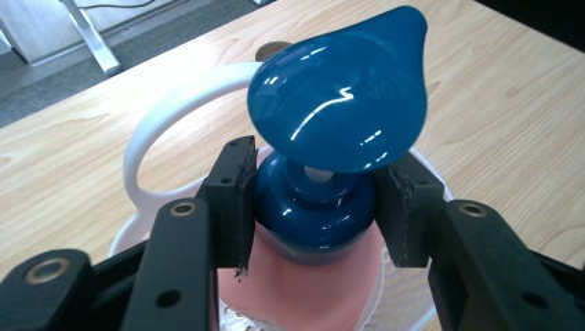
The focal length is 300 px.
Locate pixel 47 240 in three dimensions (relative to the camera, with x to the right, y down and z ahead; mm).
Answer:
(-179, 56, 217)

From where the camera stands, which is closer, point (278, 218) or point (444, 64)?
point (278, 218)

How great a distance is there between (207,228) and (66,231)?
8.51 inches

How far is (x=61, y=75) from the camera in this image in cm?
123.5

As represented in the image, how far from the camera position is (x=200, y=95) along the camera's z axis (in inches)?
3.75

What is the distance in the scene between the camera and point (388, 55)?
0.051 m

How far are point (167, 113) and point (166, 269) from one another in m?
0.055

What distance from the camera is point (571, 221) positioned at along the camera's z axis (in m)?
0.217

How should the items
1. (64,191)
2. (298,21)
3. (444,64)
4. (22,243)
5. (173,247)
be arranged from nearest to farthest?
1. (173,247)
2. (22,243)
3. (64,191)
4. (444,64)
5. (298,21)

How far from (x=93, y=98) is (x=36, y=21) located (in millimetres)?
1647

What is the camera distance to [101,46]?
1281 mm

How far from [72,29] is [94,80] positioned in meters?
0.402

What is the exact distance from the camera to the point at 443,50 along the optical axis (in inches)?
12.50

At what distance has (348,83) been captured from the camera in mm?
50

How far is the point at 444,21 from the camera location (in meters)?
0.344

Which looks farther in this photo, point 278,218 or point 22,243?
point 22,243

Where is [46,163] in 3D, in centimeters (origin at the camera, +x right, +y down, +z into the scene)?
(-20.9, -0.1, 25.2)

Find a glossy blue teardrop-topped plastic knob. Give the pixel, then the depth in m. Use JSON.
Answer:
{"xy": [337, 102], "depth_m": 0.050}

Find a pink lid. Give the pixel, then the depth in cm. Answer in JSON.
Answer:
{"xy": [304, 288], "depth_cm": 8.9}
